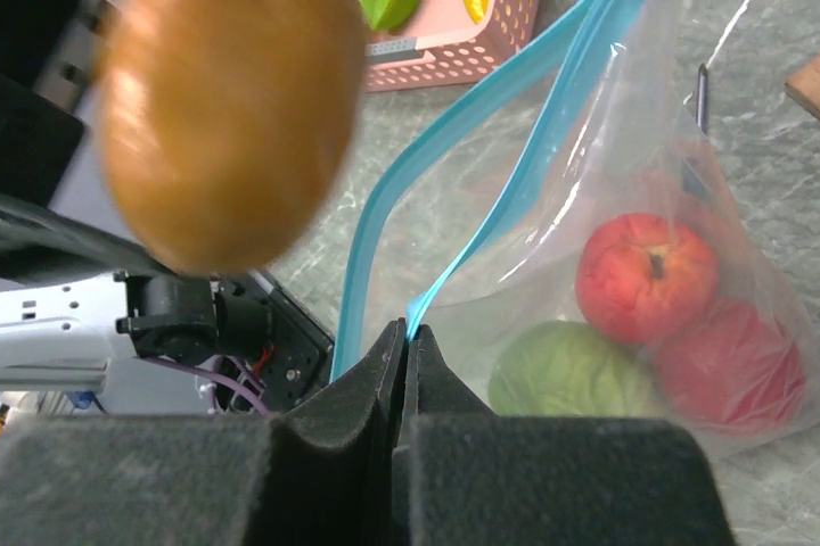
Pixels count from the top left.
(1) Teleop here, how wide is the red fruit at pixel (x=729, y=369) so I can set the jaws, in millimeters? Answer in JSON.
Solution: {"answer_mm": 68}
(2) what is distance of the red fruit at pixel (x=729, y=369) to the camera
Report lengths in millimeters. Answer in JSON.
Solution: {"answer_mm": 251}
